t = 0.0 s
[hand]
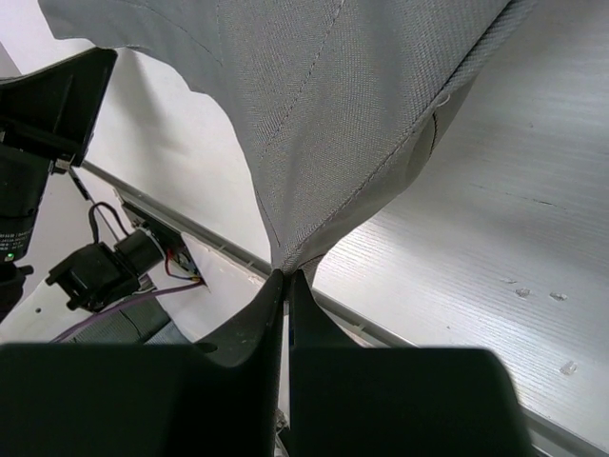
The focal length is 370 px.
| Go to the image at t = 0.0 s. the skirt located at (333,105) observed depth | 16 cm. |
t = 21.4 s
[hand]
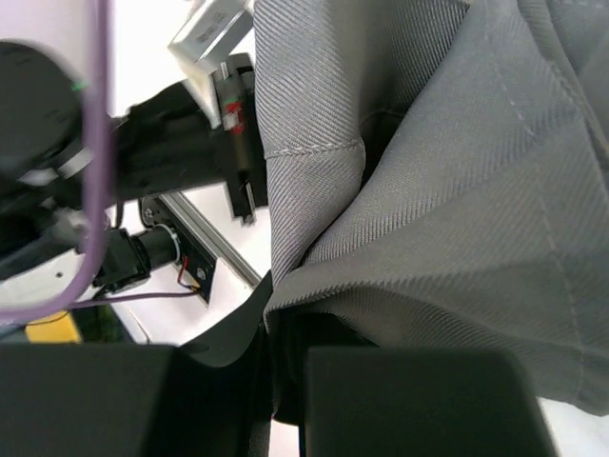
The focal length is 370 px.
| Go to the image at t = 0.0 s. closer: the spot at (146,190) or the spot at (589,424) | The spot at (589,424). |
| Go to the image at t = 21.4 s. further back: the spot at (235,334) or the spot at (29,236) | The spot at (29,236). |
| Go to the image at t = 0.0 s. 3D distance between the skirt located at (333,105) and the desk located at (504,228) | 10 cm. |
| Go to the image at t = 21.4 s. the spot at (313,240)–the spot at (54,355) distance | 8 cm. |
